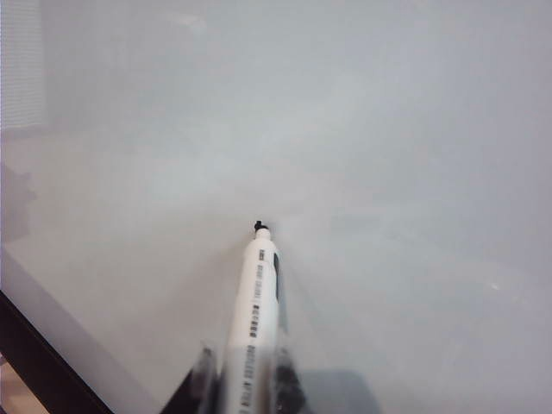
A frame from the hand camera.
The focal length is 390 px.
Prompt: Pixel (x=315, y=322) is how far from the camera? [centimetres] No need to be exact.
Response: about 18 cm

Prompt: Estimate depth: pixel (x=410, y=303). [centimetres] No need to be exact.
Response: about 16 cm

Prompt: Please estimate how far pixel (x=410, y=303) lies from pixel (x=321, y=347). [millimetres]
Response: about 52 mm

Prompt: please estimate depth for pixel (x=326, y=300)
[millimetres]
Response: about 178 mm

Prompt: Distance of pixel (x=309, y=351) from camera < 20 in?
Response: yes

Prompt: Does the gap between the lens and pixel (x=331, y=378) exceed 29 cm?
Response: no

